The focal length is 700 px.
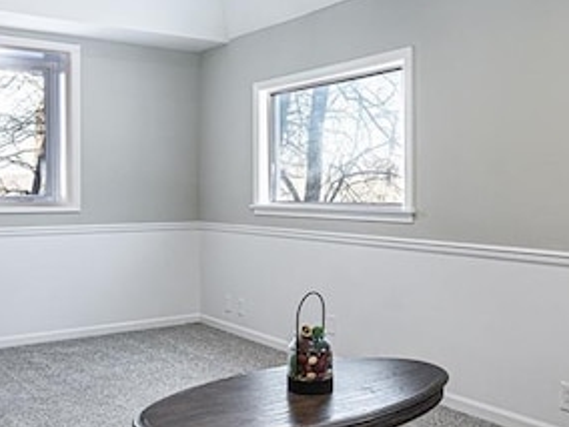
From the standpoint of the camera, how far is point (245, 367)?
4503 mm

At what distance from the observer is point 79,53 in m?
5.32

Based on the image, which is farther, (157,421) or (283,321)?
(283,321)

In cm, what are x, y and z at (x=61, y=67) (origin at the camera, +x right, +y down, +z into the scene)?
(-172, -112, 536)

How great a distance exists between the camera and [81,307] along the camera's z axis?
538cm

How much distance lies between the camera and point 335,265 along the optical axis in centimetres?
455

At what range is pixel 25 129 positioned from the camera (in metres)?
5.29

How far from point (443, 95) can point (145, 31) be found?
2.42 metres

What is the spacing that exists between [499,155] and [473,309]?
79 centimetres

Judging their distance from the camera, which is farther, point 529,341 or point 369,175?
point 369,175

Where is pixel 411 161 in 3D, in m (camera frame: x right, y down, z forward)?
(0.71, -0.29, 3.97)

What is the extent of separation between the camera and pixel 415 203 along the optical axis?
3.96 meters

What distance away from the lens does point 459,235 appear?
3.70 metres

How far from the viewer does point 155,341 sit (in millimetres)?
5231

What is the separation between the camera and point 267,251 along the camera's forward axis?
5176 millimetres

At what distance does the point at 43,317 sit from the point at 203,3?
2.66 metres

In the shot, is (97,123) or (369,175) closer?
(369,175)

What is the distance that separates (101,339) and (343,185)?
7.19 feet

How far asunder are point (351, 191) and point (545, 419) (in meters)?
1.89

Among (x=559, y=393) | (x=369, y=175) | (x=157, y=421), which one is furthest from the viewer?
(x=369, y=175)

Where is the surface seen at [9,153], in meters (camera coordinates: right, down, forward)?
(-2.06, -0.45, 5.23)

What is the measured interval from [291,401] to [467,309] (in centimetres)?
163

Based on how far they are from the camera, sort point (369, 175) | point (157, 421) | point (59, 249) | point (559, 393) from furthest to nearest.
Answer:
point (59, 249)
point (369, 175)
point (559, 393)
point (157, 421)
